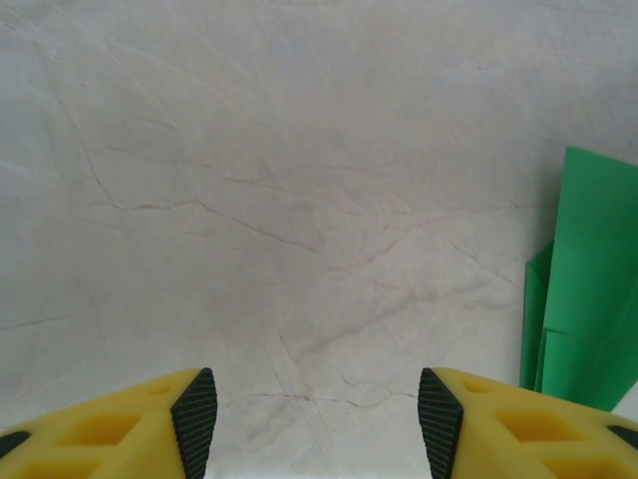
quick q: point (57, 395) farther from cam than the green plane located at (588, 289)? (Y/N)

N

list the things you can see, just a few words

green folded object, yellow and black gripper fingers, veined stone-like surface

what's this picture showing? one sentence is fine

it's a view past two yellow gripper fingers with black tips onto a pale marbled surface, with a green folded object at the right edge.

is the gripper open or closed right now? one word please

open

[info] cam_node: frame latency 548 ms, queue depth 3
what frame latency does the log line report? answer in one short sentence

the frame latency is 548 ms.

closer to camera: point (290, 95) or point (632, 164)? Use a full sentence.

When point (290, 95) and point (632, 164) are compared by distance to the camera, the closer is point (290, 95).

